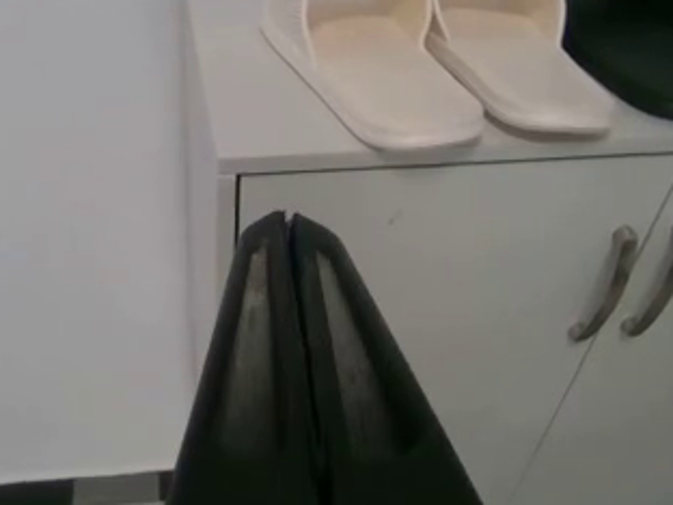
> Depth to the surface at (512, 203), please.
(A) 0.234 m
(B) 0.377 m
B
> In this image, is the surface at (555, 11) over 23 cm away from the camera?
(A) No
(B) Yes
B
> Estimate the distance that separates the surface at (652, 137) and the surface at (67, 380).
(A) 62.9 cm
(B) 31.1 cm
A
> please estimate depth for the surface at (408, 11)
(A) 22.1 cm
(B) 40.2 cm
B
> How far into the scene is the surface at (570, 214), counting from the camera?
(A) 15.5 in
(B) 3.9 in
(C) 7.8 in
A
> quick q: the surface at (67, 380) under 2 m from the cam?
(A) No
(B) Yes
B
